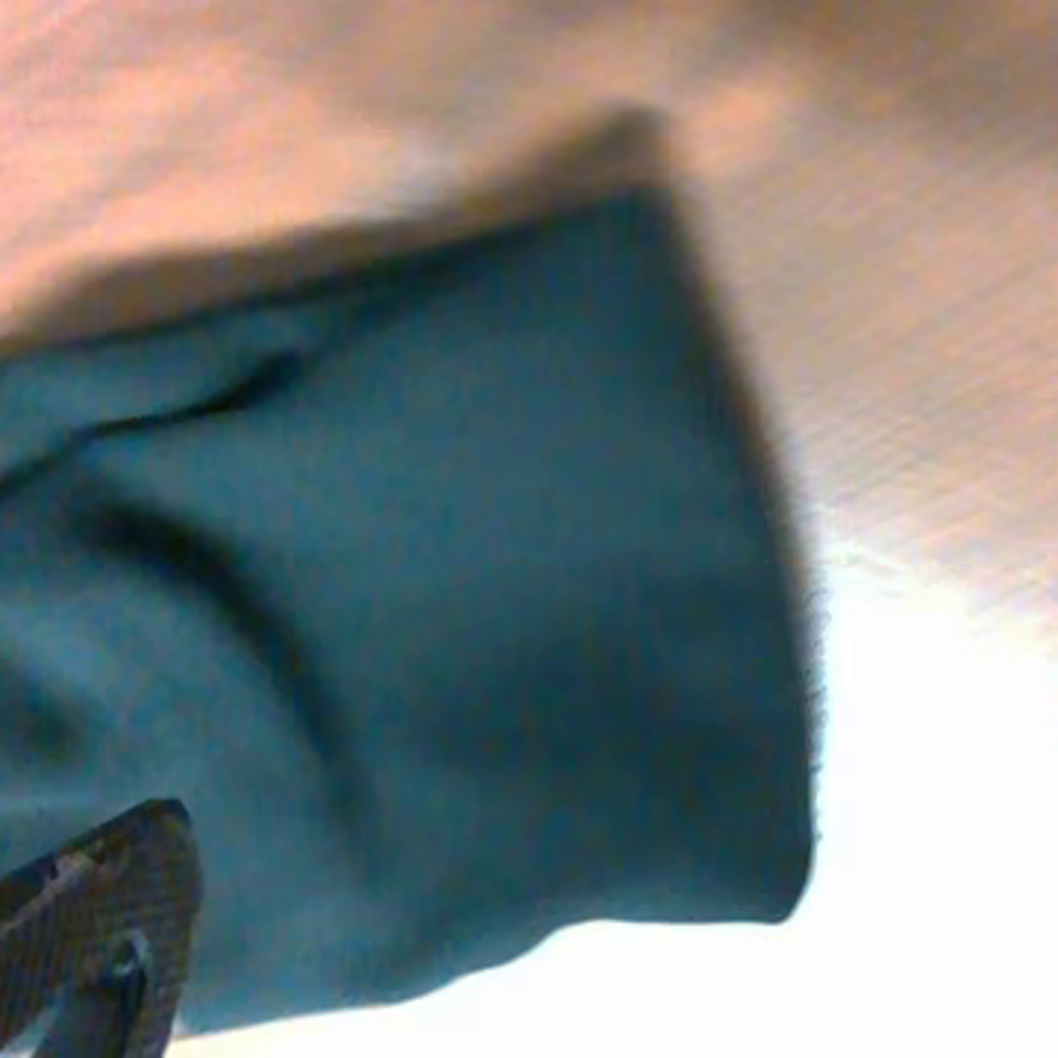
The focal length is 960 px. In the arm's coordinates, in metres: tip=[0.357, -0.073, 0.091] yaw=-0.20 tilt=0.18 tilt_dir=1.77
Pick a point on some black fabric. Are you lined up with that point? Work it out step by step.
Black fabric: at (307, 559)
Going straight down, the gripper lands at: (699, 565)
Gap right in the picture ≈ -0.082 m
Gap up in the picture ≈ -0.001 m
Picture right, in the arm's axes = (cos(yaw), sin(yaw)) = (cos(-0.20), sin(-0.20)) = (0.980, -0.199)
Picture up, in the arm's axes = (-sin(yaw), cos(yaw)) = (0.199, 0.980)
Move = gap right × picture right + gap up × picture up = -0.082 × (0.980, -0.199) + (-0.001) × (0.199, 0.980) = (-0.081, 0.015) m
New position = tip + move = (0.357, -0.073) + (-0.081, 0.015) = (0.276, -0.058) m
Distance to move = √((-0.081)² + 0.015²) = 0.082 m
Lined up (within 0.02 m)? 0.082 ≥ 0.02, so no
